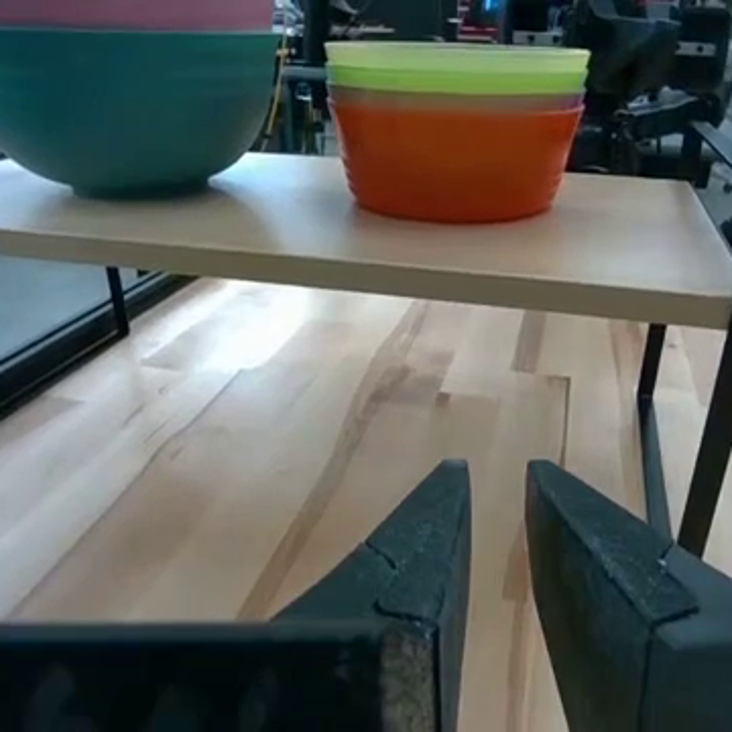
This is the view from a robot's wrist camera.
Query: Is the 1 in finger gap too small to fit the orange bowl at <444, 165>?
Result: yes
Query: Please say whether the teal bowl at <123, 110> appears left or right of the orange bowl at <444, 165> in the photo.
Result: left
